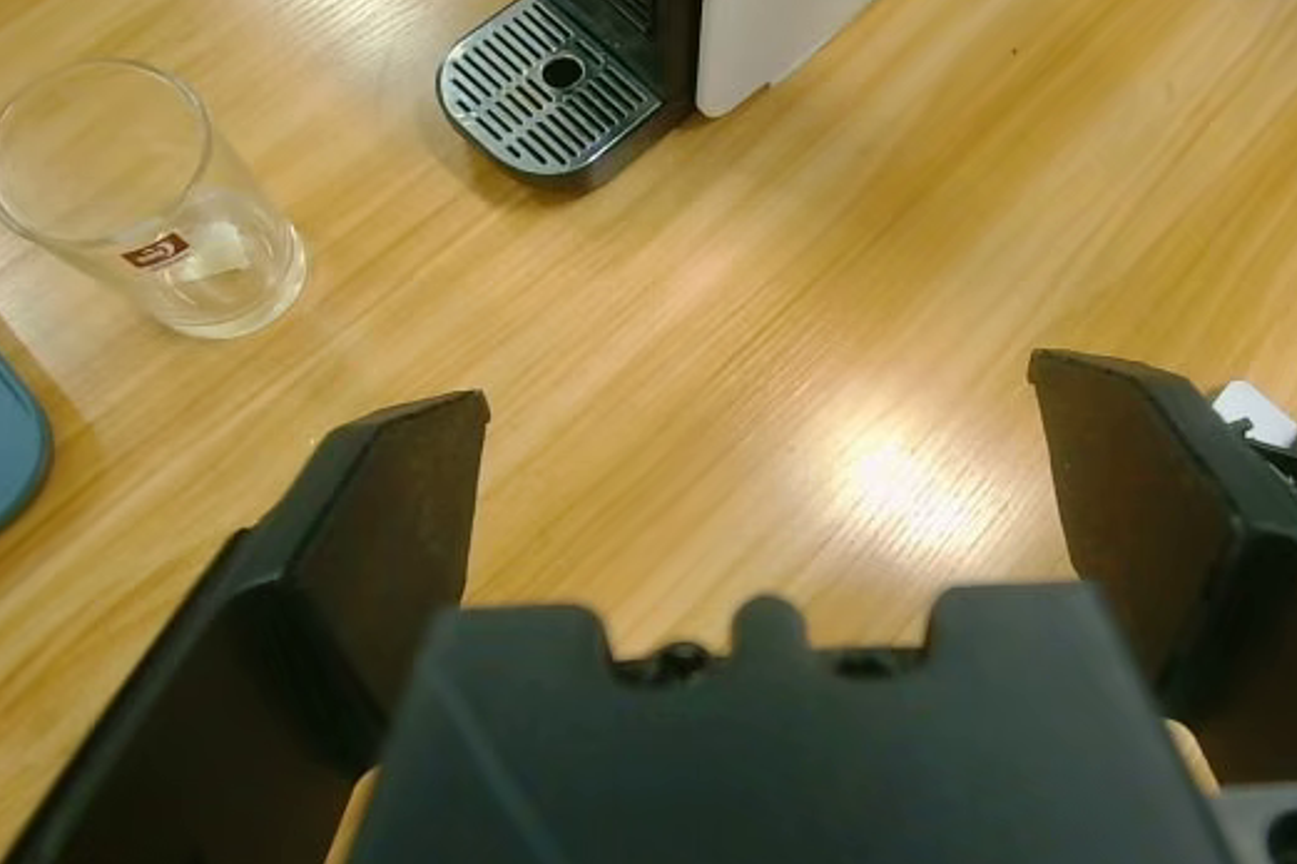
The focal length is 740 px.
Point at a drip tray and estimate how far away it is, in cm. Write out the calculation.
Position in the image: (536, 90)
Endpoints: (469, 34), (603, 152)
Size in pixels = √((603 − 469)² + (152 − 34)²) = 179 px
Physical size ≈ 8.3 cm
Distance = focal length × physical size ÷ size in pixels = 740 × 8.3 ÷ 179 = 34.3 cm
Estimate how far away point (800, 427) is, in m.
0.335
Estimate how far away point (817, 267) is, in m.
0.356
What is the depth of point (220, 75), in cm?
33.9
